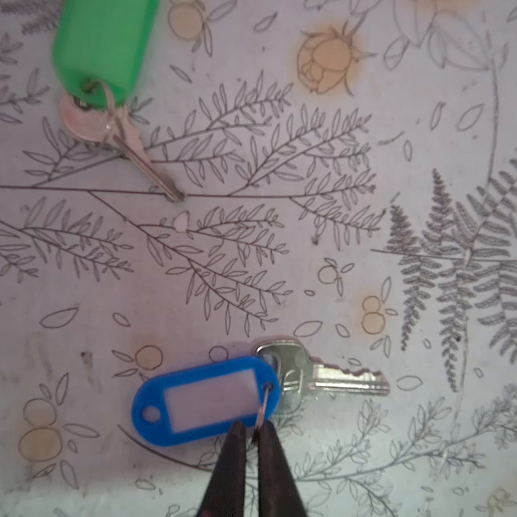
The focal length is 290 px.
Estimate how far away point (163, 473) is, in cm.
9.9
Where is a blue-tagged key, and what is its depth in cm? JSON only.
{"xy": [189, 404], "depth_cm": 9.5}
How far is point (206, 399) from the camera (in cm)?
9.6
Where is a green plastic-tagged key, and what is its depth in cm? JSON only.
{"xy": [103, 35], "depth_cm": 8.2}
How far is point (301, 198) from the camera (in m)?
0.097
